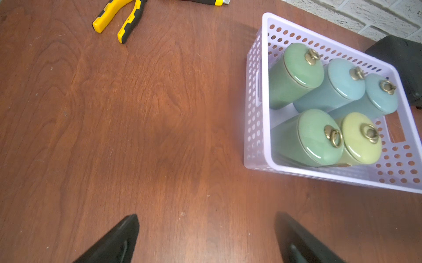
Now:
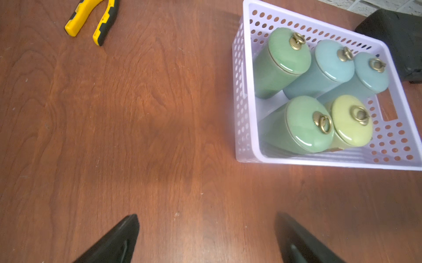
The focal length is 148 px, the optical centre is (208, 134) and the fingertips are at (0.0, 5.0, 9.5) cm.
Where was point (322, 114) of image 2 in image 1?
[334, 128]
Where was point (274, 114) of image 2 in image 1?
[283, 125]
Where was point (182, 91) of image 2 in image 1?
[196, 93]
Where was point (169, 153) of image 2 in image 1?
[179, 152]
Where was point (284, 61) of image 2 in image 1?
[298, 74]
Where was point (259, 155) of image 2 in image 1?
[270, 162]
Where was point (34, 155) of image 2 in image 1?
[50, 140]
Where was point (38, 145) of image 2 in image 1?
[55, 131]
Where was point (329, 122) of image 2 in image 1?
[340, 137]
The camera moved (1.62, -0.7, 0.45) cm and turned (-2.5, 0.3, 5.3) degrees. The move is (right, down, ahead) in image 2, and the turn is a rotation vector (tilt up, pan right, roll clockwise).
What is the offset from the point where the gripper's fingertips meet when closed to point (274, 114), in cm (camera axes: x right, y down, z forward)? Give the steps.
Same point in image 1: (283, 125)
Lens distortion: small
With the camera's turn undone = (283, 125) rotated by (2.5, -0.3, -5.3) degrees = (281, 112)
Disparity in x = 281 - 274 = 7 px, too small to triangulate
Depth by eye ≈ 23.6 cm
Right of the camera = (x - centre x) * depth / focal length = (274 - 208) * 23.6 / 148 = 10.5 cm
Down from the camera = (y - centre y) * depth / focal length = (114 - 134) * 23.6 / 148 = -3.2 cm
Offset = (right, down, depth) - fingertips = (10.5, -3.2, 23.6) - (0.0, 5.0, 9.5) = (10.5, -8.2, 14.1) cm
Would the fingertips close on that exact spot? no
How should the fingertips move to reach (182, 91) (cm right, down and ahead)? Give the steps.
Same point in image 1: (196, 93)
Lens distortion: small
With the camera's turn undone = (196, 93) rotated by (2.5, -0.3, -5.3) degrees = (191, 87)
Disparity in x = 191 - 182 = 9 px, too small to triangulate
Depth by eye ≈ 26.4 cm
Right of the camera ≈ -4.5 cm
Down from the camera ≈ -7.3 cm
Offset = (right, down, depth) - fingertips = (-4.5, -7.3, 26.4) - (0.0, 5.0, 9.5) = (-4.5, -12.3, 16.9) cm
Would the fingertips close on that exact spot? no
